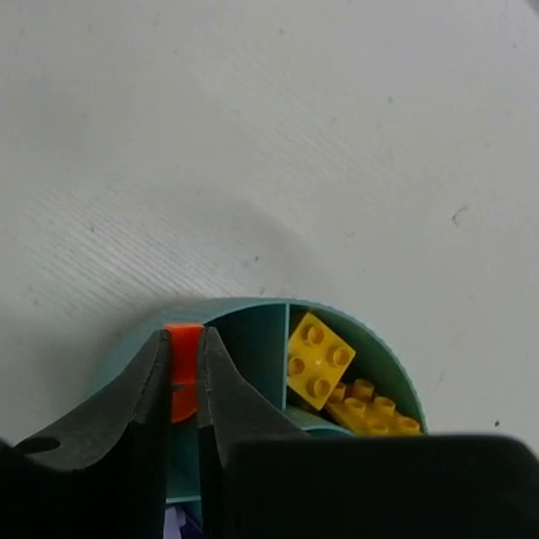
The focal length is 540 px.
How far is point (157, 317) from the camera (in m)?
0.27
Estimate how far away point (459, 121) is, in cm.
37.2
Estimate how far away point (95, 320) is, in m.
0.28
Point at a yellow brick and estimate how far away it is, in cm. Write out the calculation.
Pixel: (319, 354)
Edges: (294, 390), (332, 331)
Apparent size = sqrt((332 - 294)^2 + (390 - 331)^2) = 70 px
True size: about 3.1 cm
Depth = focal length * true size / apparent size = 540 * 3.1 / 70 = 23.9 cm
